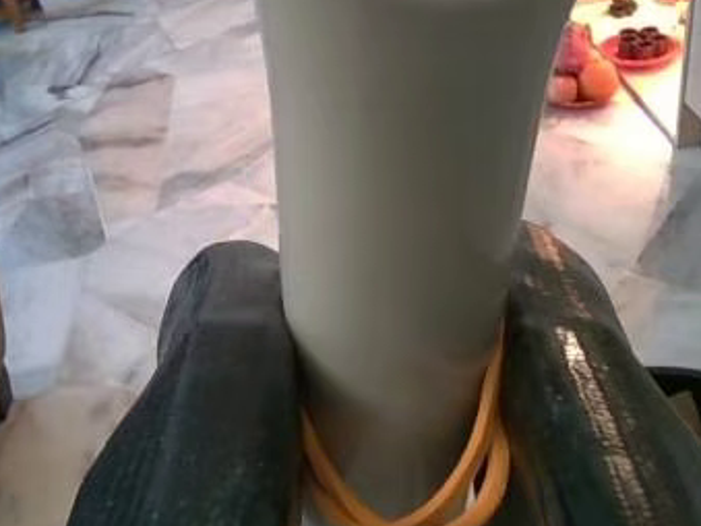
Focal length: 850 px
1. Looking at this photo, what's the depth of the spot at pixel 352,504, in m? No need to be exact.
0.08 metres
2. Tell me the distance from the camera to the spot at pixel 356,408. Use m. No need to be exact.
0.08 metres
3. The spot at pixel 489,228 and the spot at pixel 389,216: distance, in m? No need to be exact.
0.01 metres
4. Which is nearest the camera out of the spot at pixel 389,216 and the spot at pixel 201,222?
the spot at pixel 389,216
5. Tell me how far it is between the spot at pixel 201,222 and the spot at pixel 439,278. Use m. No need to be exact.
1.50 metres
6. Of the spot at pixel 439,278 and the spot at pixel 668,206, which lies nearer to the camera?
the spot at pixel 439,278
7. Say the depth of the spot at pixel 489,228. Use m. No need to be exact.
0.07 metres
8. Estimate the real-world distance between the spot at pixel 668,206 and the spot at pixel 356,408. Use m. No need to be exact.
1.42 metres
